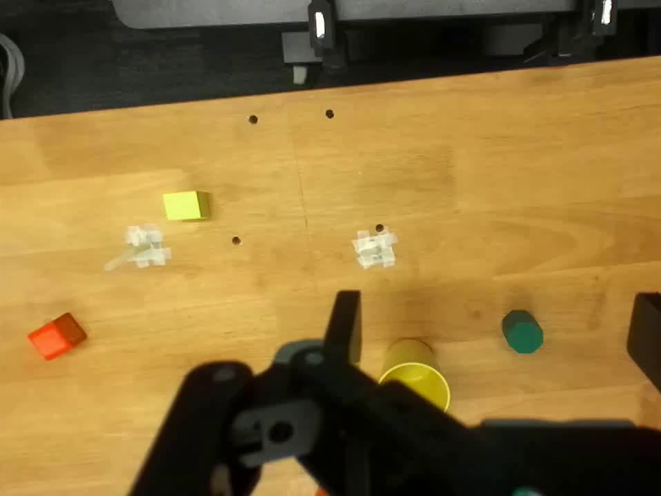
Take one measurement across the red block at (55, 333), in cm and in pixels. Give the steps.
True size ≈ 3.6 cm
Edge pixels: (49, 322), (65, 351)
Size in the image = sqrt((65 - 49)^2 + (351 - 322)^2) = 33 px
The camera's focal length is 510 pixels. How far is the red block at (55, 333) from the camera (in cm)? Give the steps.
Depth = focal length * true size / size in the image = 510 * 3.6 / 33 = 55.6 cm
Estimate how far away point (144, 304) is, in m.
0.58
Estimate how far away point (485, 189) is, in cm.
54.8
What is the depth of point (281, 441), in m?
0.12
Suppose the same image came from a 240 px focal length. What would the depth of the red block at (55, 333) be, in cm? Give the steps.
Depth = focal length * true size / size in the image = 240 * 3.6 / 33 = 26.2 cm
